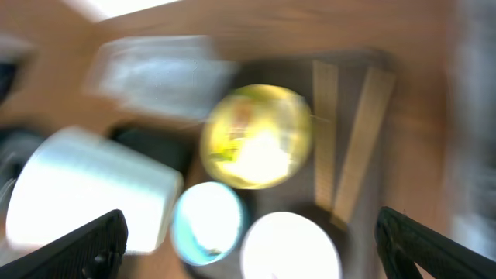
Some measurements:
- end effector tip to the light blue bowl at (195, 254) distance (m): 0.35
